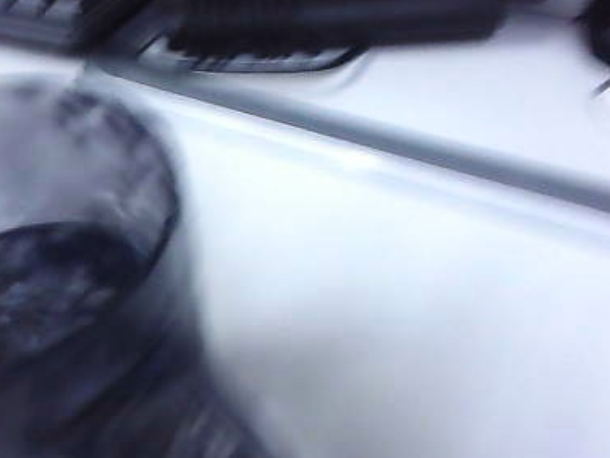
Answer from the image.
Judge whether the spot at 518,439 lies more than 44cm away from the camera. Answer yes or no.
no
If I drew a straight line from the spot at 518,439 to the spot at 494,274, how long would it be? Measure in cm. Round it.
6cm
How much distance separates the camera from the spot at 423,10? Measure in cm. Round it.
31cm
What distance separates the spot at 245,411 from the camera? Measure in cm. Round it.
20cm
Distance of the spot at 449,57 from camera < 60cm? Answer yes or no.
yes
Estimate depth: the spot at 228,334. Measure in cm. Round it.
22cm
